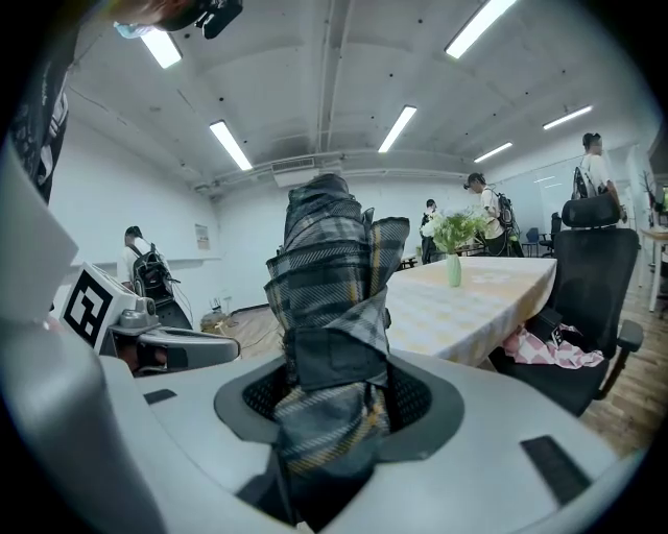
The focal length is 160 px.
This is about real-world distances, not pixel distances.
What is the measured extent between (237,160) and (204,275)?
249.2 cm

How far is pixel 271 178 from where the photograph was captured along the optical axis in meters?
3.718

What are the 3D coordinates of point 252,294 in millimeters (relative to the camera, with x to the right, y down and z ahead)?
(-2231, 636, 3856)

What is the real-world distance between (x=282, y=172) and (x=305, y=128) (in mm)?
1041

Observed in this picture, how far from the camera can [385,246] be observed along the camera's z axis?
83mm

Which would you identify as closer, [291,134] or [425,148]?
[291,134]

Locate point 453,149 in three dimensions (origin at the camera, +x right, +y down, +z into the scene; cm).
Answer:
(402.7, -417.9, 390.8)

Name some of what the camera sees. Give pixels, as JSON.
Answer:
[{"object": "worktop", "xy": [492, 287]}, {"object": "folded plaid umbrella", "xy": [332, 291]}]

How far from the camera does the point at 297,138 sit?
2753mm

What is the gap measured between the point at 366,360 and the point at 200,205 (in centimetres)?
461.9

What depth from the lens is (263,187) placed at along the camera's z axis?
3712 mm

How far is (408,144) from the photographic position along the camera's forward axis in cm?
374.6

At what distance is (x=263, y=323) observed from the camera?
274.3 centimetres

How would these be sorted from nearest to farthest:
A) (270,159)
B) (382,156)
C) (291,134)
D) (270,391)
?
(270,391), (291,134), (270,159), (382,156)

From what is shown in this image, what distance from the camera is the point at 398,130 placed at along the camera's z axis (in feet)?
7.037

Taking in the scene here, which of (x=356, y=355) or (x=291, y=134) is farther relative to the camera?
(x=291, y=134)

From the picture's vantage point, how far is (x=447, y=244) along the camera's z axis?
0.545 m

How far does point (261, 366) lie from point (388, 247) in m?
0.093
